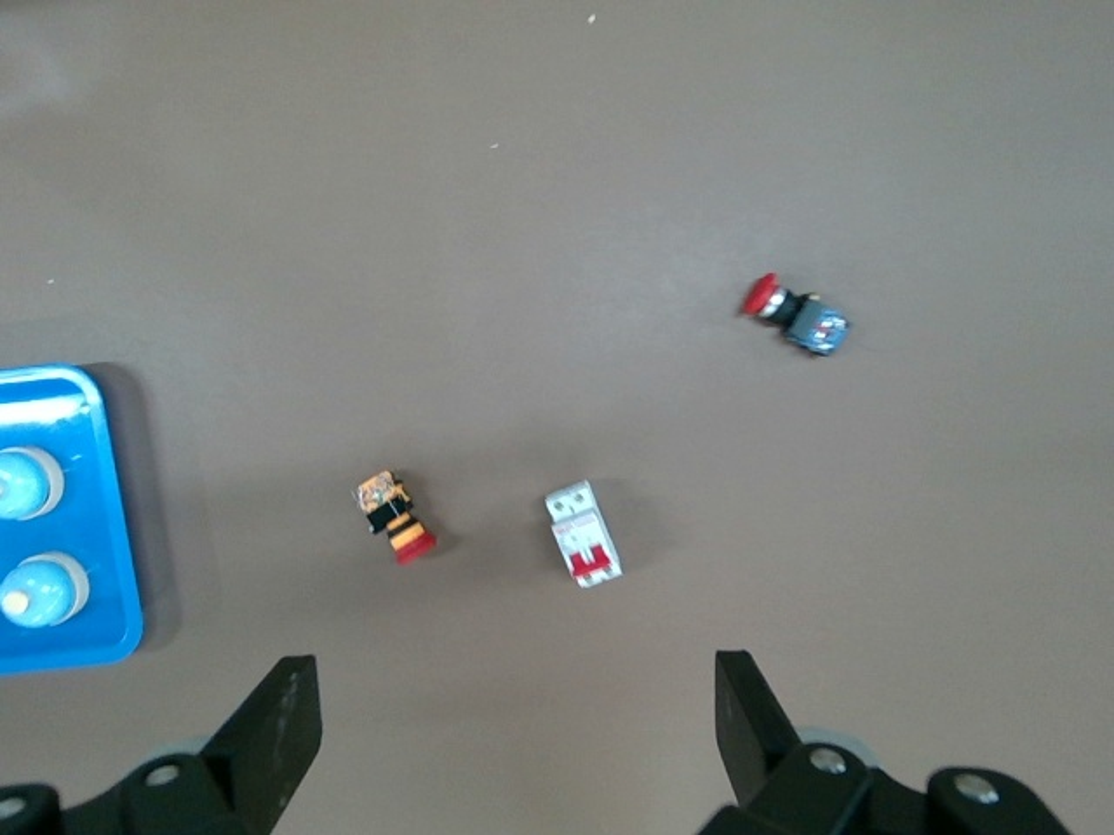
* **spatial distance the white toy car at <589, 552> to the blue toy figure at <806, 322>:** 24.8 centimetres.
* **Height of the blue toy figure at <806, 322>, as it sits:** 3.2 centimetres.
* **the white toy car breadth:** 3.8 centimetres.
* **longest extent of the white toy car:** 7.7 centimetres.
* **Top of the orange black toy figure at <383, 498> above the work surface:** 3.4 centimetres.
